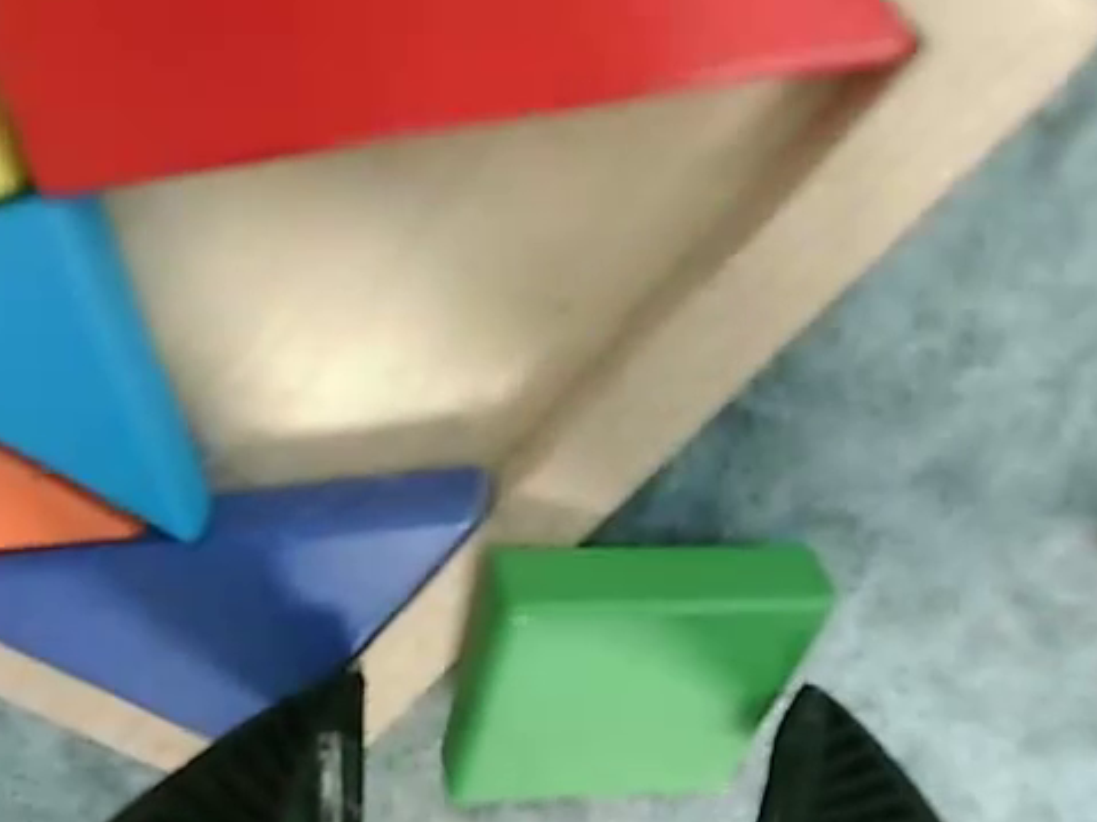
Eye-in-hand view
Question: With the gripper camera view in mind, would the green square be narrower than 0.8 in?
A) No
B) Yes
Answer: A

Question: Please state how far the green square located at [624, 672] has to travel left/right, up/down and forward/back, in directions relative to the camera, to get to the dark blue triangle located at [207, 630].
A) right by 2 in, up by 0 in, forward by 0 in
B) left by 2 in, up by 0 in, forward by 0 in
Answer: B

